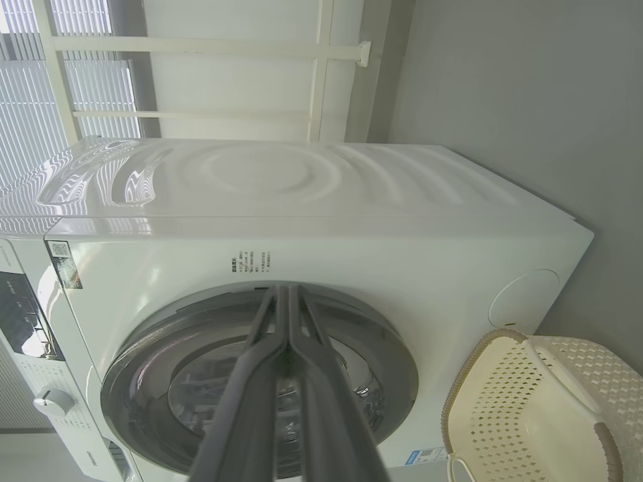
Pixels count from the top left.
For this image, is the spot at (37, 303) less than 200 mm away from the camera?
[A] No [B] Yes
A
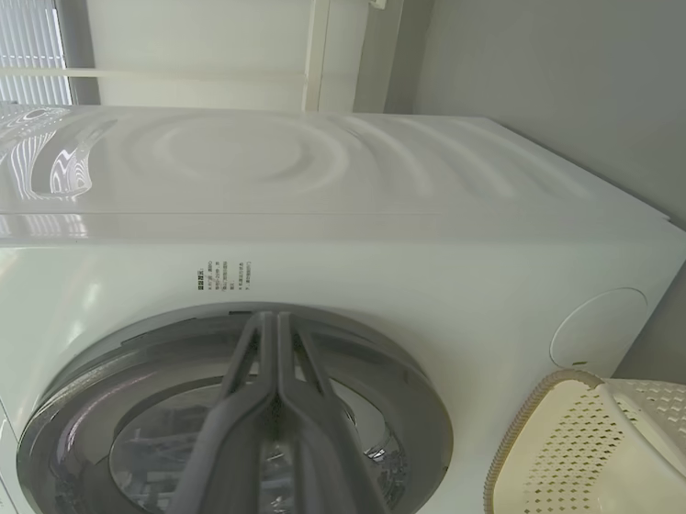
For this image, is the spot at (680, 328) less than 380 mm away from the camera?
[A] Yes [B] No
B
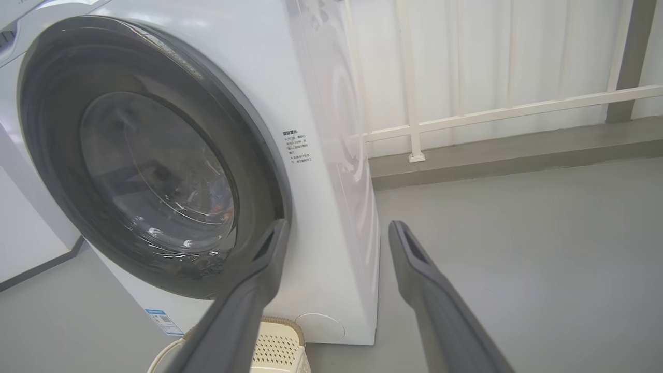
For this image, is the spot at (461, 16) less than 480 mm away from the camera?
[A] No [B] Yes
A
